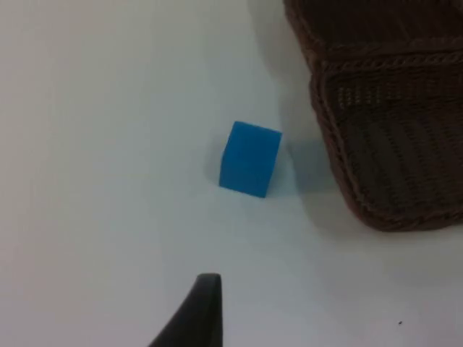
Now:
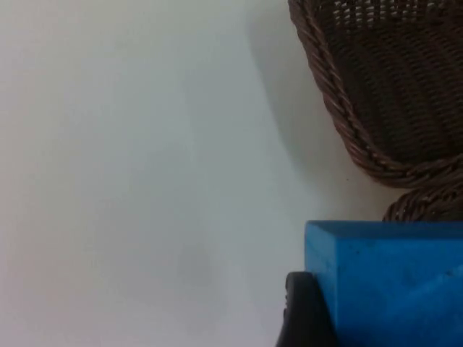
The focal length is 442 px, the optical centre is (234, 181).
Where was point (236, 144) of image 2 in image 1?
[228, 52]
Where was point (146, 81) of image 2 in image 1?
[172, 11]
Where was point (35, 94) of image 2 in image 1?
[98, 10]
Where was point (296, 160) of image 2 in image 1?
[267, 64]
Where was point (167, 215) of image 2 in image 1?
[177, 84]
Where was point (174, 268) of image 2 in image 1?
[178, 112]
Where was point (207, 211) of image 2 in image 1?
[203, 85]
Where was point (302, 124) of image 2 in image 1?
[274, 45]
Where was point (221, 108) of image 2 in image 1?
[220, 31]
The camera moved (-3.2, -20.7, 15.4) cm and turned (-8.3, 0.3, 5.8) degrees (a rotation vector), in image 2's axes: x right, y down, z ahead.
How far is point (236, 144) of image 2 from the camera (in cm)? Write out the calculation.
Match in image 1: (228, 52)
Lens distortion: small
Corrected for the turn = (228, 52) rotated by (8.3, -0.3, -5.8) degrees = (208, -20)
Parallax in y = -20 - 144 = -164 px
Pixels from centre = -20 - 181 = -201 px
Depth = (focal length * move down - pixels from centre * move ahead) / parallax = (442 * (-20.7) - (-201) * 15.4) / (-164) = (-9149.4 - (-3095.4)) / (-164) = -6054 / (-164) = 36.9 cm
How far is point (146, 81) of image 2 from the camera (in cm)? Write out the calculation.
Match in image 1: (172, 11)
Lens distortion: small
Corrected for the turn = (172, 11) rotated by (8.3, -0.3, -5.8) degrees = (144, -59)
Parallax in y = -59 - 81 = -140 px
Pixels from centre = -59 - 181 = -240 px
Depth = (focal length * move down - pixels from centre * move ahead) / parallax = (442 * (-20.7) - (-240) * 15.4) / (-140) = (-9149.4 - (-3696)) / (-140) = -5453.4 / (-140) = 39.0 cm
